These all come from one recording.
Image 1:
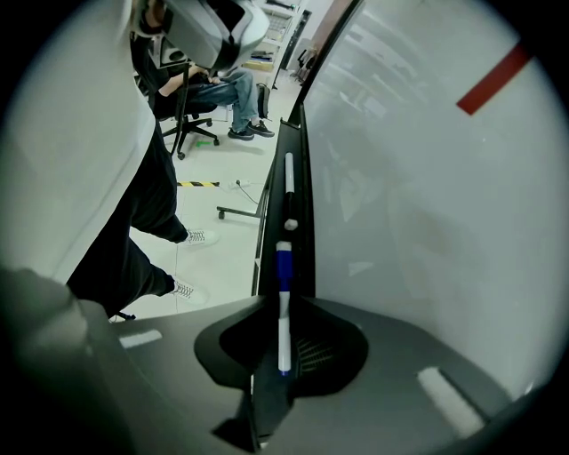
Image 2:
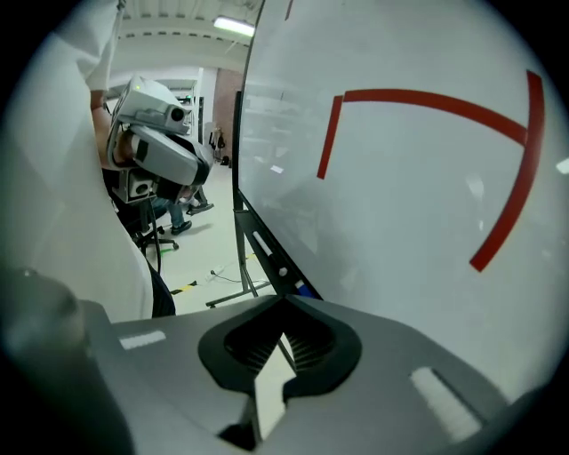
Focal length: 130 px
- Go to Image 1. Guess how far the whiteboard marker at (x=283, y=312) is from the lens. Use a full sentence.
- The distance between the lens and the whiteboard marker at (x=283, y=312) is 10.8 centimeters.
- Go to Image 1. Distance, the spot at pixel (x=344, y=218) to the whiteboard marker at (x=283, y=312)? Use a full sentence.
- The straight-line distance between the spot at pixel (x=344, y=218) and the whiteboard marker at (x=283, y=312) is 9.5 centimeters.
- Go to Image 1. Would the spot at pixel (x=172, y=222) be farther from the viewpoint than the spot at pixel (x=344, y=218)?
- yes
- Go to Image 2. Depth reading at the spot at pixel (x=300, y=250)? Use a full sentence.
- The range from the camera to the spot at pixel (x=300, y=250) is 18.5 centimeters.
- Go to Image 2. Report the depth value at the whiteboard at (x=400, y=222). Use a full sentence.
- The distance from the camera to the whiteboard at (x=400, y=222) comes out to 7.4 centimeters.
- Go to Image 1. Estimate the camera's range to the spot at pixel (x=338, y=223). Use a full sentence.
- Looking through the camera, the spot at pixel (x=338, y=223) is about 9.7 centimeters away.
